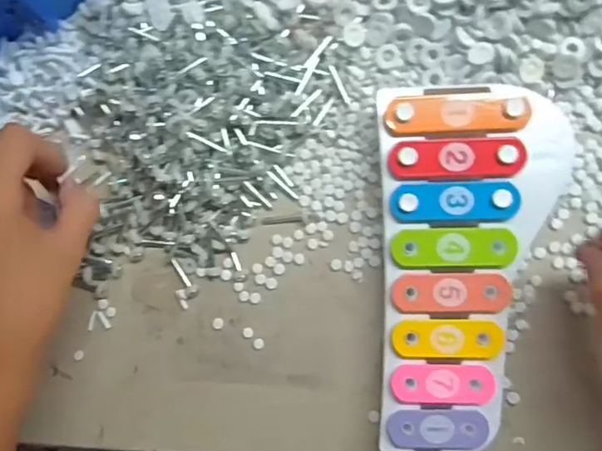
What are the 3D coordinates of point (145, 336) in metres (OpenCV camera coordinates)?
(-0.110, 0.079, 0.392)

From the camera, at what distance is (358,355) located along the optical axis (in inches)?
15.32

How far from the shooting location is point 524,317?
1.280 ft

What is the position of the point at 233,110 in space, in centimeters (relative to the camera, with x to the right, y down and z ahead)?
(-4.5, -7.5, 37.6)

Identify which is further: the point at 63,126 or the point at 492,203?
the point at 63,126

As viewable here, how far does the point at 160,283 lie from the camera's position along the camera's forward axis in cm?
39.6

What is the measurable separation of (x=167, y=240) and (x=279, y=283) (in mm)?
84

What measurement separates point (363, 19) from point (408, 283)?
178mm

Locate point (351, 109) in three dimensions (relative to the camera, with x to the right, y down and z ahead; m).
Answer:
(0.033, -0.078, 0.401)

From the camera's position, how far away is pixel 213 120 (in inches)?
14.74

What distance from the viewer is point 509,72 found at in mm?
392

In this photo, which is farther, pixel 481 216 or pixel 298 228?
pixel 298 228

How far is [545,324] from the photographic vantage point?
388 mm

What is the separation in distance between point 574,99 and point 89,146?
0.328 meters

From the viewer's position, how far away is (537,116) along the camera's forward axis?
1.213 feet

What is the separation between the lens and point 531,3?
371 mm

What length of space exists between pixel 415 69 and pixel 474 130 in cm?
6.1

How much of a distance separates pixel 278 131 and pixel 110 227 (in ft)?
0.449

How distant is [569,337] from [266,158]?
228 millimetres

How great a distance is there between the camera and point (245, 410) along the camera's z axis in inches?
15.19

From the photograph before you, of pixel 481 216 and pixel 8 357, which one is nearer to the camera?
pixel 8 357

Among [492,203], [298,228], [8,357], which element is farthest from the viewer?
[298,228]

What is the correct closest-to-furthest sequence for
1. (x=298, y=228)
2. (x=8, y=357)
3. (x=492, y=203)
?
(x=8, y=357) < (x=492, y=203) < (x=298, y=228)
